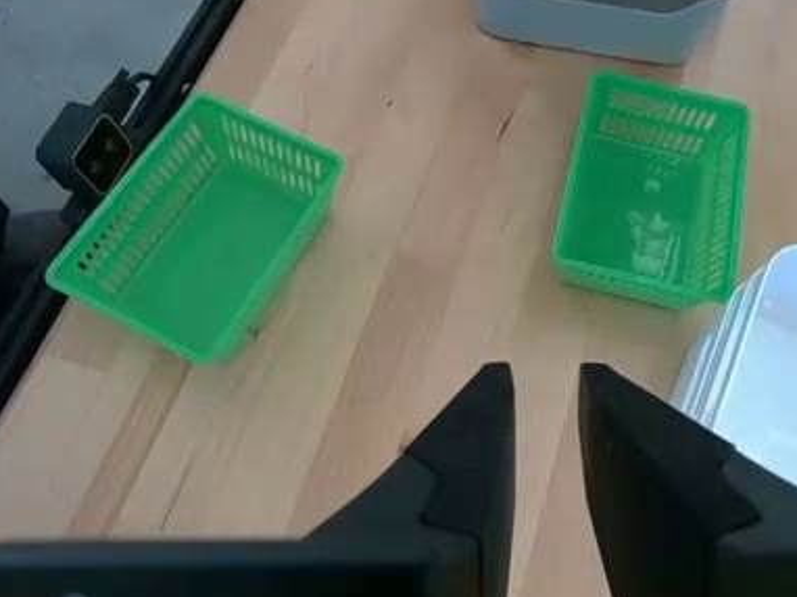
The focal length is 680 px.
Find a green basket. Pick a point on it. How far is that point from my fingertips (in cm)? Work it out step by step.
Where the fingertips would meet: pixel (543, 399), depth ≈ 10.9 cm
Green basket: pixel (180, 255), depth ≈ 45.9 cm
Ahead = object depth − fingertip depth = 45.9 − 10.9 = 35.0 cm
Right of the fingertips ≈ -21.2 cm
Down from the fingertips ≈ -3.8 cm
Total distance = √(ahead² + right² + down²) = √(35.0² + (-21.2)² + (-3.8)²) = 41.1 cm
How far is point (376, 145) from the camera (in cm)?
50.5
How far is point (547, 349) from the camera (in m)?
0.45
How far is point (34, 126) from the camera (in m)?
1.43
